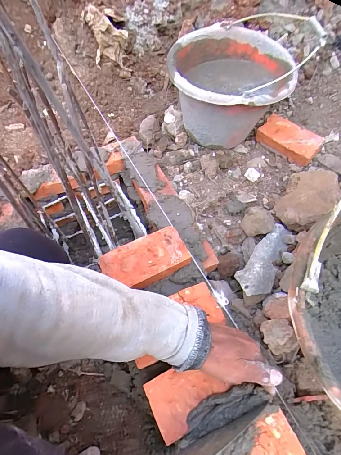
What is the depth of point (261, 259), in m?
0.558
